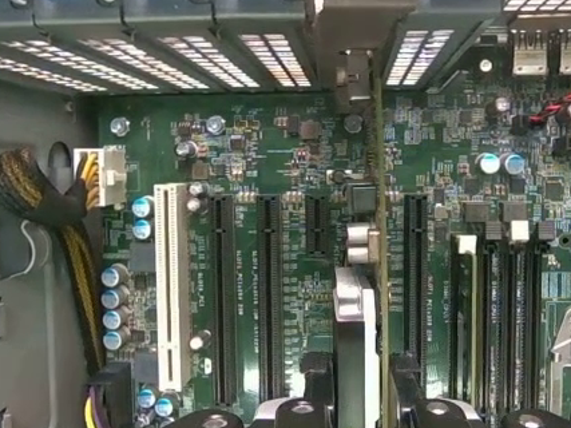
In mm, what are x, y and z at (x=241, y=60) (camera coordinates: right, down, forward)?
(-13, -46, 159)

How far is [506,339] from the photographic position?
216 mm

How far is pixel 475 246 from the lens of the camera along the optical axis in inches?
7.82

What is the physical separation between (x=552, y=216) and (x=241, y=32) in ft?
0.51

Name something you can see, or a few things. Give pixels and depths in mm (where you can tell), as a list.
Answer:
- gpu (360,333)
- motherboard (266,134): 225 mm

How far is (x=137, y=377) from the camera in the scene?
238 mm

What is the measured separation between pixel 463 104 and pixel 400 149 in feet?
0.10

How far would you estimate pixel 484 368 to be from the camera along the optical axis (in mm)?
218

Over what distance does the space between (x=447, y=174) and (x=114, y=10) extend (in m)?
0.15

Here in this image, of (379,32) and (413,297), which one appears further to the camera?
(413,297)

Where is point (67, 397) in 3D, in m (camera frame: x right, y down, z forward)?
(-0.089, 0.075, 0.226)

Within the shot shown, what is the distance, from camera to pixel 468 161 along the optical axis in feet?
0.70

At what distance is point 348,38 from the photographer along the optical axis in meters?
0.13

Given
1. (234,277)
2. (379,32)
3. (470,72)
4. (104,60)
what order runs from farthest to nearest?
(234,277)
(470,72)
(104,60)
(379,32)

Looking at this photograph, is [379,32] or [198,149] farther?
[198,149]

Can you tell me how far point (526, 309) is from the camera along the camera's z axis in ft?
0.70

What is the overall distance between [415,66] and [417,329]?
0.368ft

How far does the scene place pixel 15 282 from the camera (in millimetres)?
194
